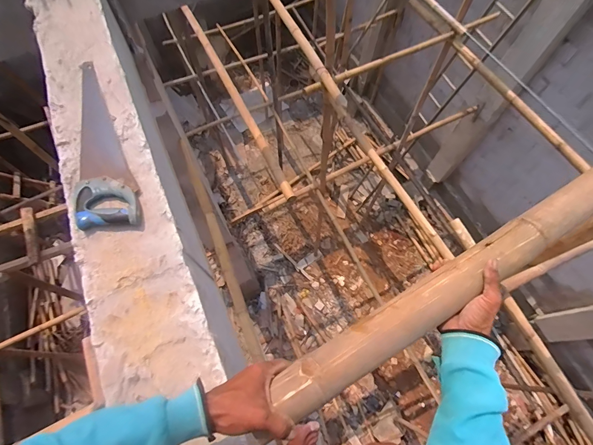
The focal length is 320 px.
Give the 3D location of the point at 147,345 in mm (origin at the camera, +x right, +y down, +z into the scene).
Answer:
(-279, 230, 601)

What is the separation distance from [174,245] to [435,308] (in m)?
0.511

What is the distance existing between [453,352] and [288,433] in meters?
0.257

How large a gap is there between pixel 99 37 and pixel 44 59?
0.161m

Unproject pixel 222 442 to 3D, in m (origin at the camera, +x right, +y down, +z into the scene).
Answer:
(-0.125, 0.373, 0.545)

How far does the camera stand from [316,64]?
235.8 centimetres

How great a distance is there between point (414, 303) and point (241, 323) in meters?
1.163

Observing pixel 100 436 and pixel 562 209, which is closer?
pixel 100 436

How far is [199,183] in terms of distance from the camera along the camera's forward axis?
1.824 meters

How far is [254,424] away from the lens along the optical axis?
0.384m

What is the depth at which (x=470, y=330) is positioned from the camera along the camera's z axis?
1.523 ft

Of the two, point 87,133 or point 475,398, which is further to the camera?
point 87,133

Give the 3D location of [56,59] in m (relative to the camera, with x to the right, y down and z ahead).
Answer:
(-0.659, -0.448, 0.883)

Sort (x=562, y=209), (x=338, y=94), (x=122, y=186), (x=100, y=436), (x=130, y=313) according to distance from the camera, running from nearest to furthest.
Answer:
1. (x=100, y=436)
2. (x=562, y=209)
3. (x=130, y=313)
4. (x=122, y=186)
5. (x=338, y=94)

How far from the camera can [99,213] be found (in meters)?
0.677

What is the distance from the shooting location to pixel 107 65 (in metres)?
0.883

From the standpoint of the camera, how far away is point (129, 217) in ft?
2.226

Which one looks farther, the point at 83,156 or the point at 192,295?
the point at 83,156

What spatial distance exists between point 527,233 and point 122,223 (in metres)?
0.756

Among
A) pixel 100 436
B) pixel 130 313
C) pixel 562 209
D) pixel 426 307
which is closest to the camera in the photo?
pixel 100 436

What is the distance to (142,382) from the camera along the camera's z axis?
56.9 centimetres

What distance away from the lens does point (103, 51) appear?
916mm

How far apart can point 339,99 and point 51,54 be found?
60.77 inches
